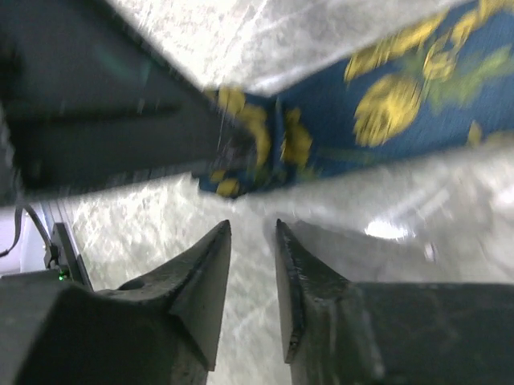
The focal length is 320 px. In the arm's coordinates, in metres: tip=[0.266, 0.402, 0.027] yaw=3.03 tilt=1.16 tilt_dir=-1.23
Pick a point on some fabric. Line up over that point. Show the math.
Fabric: at (430, 88)
Going straight down, the gripper lands at: (270, 229)
Error right in the image ≈ 0.079 m
Error up in the image ≈ 0.047 m
Image right, in the arm's axes = (cos(yaw), sin(yaw)) = (cos(3.03), sin(3.03)) = (-0.994, 0.111)
Image up, in the arm's axes = (-sin(yaw), cos(yaw)) = (-0.111, -0.994)
Move = error right × image right + error up × image up = 0.079 × (-0.994, 0.111) + 0.047 × (-0.111, -0.994) = (-0.084, -0.038) m
Goal = tip + move = (0.266, 0.402) + (-0.084, -0.038) = (0.182, 0.364) m
Distance to move = √((-0.084)² + (-0.038)²) = 0.092 m
Lined up before moving (within 0.02 m)? 0.092 ≥ 0.02, so no
